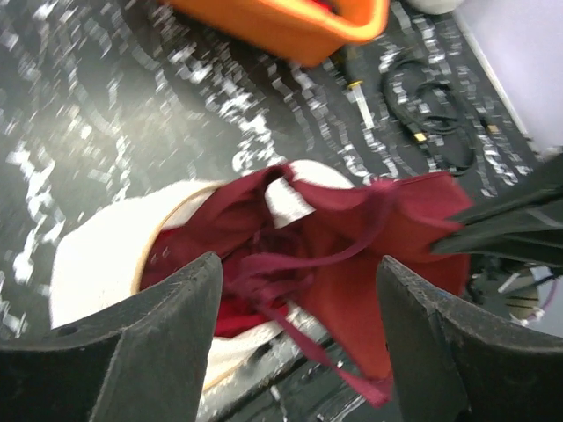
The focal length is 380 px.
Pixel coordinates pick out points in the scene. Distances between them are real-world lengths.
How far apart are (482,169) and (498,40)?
0.285 meters

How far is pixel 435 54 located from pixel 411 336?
0.635m

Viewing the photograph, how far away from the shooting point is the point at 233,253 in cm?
30.5

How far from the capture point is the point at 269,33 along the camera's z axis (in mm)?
432

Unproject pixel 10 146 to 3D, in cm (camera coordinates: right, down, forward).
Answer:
(-23.0, -5.5, 33.4)

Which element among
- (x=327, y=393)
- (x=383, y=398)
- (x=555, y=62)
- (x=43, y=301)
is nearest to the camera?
(x=383, y=398)

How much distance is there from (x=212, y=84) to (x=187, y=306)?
36.7 cm

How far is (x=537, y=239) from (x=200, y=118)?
333 millimetres

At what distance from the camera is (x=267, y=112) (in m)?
0.448

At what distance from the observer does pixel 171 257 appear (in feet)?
1.033

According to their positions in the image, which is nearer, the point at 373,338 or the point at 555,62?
the point at 373,338

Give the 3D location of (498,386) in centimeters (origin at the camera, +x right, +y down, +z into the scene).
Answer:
(3.3, 2.6, 5.5)

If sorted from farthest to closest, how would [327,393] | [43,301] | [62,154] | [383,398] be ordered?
[327,393] → [62,154] → [43,301] → [383,398]

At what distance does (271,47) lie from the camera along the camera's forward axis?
0.460 meters

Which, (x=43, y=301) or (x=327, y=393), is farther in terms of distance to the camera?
(x=327, y=393)

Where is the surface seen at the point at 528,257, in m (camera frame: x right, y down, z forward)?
(0.140, 0.026, 0.205)

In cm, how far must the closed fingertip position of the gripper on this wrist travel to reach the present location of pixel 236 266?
15.6

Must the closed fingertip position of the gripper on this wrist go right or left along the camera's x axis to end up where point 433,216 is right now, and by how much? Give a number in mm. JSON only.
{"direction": "right", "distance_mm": 78}

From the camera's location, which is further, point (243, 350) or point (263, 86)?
point (263, 86)

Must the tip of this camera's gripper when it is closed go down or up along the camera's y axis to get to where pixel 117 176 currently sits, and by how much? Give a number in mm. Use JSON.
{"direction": "up", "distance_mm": 51}

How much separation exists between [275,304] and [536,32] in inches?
26.82

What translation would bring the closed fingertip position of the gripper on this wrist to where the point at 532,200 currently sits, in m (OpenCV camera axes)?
(0.116, -0.025, 0.027)

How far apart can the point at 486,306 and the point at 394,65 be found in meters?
0.368

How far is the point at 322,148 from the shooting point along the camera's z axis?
466 mm

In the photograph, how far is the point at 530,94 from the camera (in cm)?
67.0

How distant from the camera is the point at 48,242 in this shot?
1.063ft

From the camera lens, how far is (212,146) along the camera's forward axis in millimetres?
408
